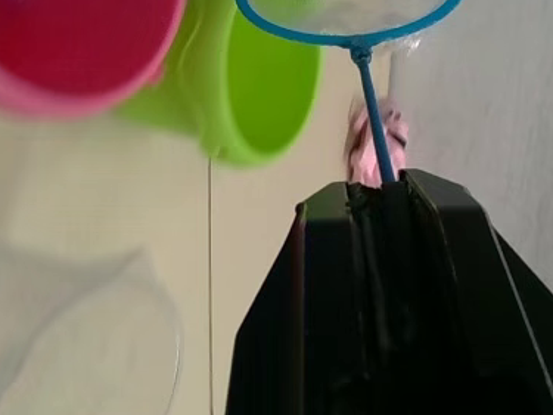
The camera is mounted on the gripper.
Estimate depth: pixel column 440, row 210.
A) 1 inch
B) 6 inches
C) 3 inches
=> C
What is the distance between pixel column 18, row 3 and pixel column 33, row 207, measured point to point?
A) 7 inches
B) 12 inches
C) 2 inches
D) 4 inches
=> D
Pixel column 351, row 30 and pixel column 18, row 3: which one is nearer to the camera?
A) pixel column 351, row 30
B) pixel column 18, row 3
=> A
